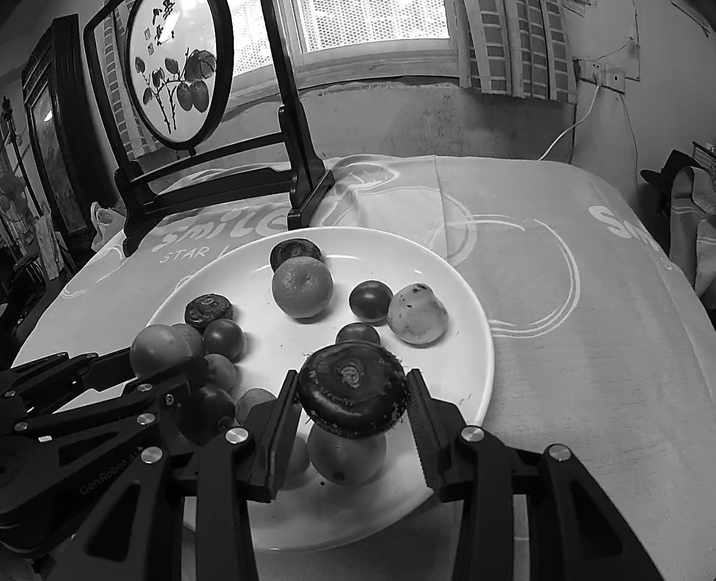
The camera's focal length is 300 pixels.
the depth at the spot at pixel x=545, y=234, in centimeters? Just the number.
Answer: 24.6
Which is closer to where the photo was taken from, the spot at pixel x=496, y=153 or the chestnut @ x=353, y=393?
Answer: chestnut @ x=353, y=393
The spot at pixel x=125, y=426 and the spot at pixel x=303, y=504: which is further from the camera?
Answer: spot at pixel x=303, y=504
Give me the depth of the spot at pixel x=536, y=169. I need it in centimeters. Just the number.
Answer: 35.3
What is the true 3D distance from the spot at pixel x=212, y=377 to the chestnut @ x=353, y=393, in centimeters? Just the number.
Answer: 11.5
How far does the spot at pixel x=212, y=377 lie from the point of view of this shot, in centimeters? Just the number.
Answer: 17.0
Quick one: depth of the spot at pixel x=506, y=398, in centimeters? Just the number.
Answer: 15.1
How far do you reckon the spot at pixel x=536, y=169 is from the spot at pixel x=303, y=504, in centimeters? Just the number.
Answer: 46.3
